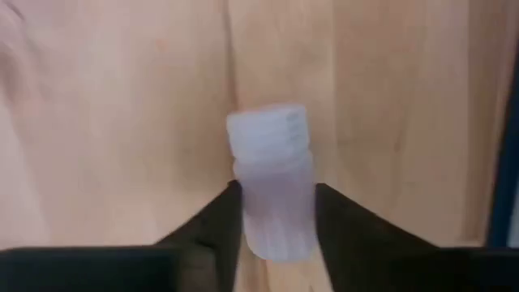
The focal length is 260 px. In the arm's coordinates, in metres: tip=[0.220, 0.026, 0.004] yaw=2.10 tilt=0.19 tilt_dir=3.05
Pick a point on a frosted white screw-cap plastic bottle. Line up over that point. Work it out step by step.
Frosted white screw-cap plastic bottle: at (269, 139)
Where the gripper would land: (282, 191)
Offset right in the image ≈ -0.006 m
Offset up in the image ≈ 0.023 m
Image right, in the arm's axes = (cos(yaw), sin(yaw)) = (cos(2.10), sin(2.10)) = (-0.505, 0.863)
Image up, in the arm's axes = (-sin(yaw), cos(yaw)) = (-0.863, -0.505)
Move = offset right × image right + offset up × image up = -0.006 × (-0.505, 0.863) + 0.023 × (-0.863, -0.505) = (-0.017, -0.017) m
Goal = tip + move = (0.220, 0.026) + (-0.017, -0.017) = (0.203, 0.009) m
Distance to move = √((-0.017)² + (-0.017)²) = 0.024 m
Lined up to begin with (within 0.02 m)? 0.024 ≥ 0.02, so no
